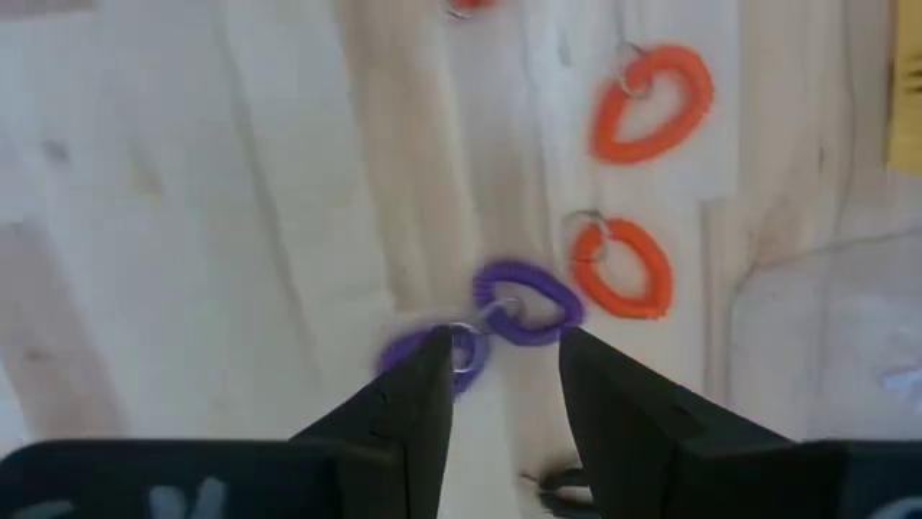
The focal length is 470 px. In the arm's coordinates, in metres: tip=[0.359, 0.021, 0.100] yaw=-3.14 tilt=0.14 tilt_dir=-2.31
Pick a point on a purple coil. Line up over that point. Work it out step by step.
Purple coil: pixel (510, 271)
Going straight down, the gripper lands at: (463, 243)
Offset right in the picture ~ 0.021 m
Offset up in the picture ~ -0.013 m
Picture right, in the arm's axes = (cos(yaw), sin(yaw)) = (cos(-3.14), sin(-3.14)) = (-1.000, -0.002)
Picture up, in the arm's axes = (-sin(yaw), cos(yaw)) = (0.002, -1.000)
Move = offset right * picture right + offset up * picture up = 0.021 * (-1.000, -0.002) + (-0.013) * (0.002, -1.000) = (-0.021, 0.013) m
Goal = tip + move = (0.359, 0.021) + (-0.021, 0.013) = (0.338, 0.034) m
Distance to move = sqrt((-0.021)**2 + 0.013**2) = 0.025 m
Already lined up (within 0.02 m)? 0.025 >= 0.02, so no
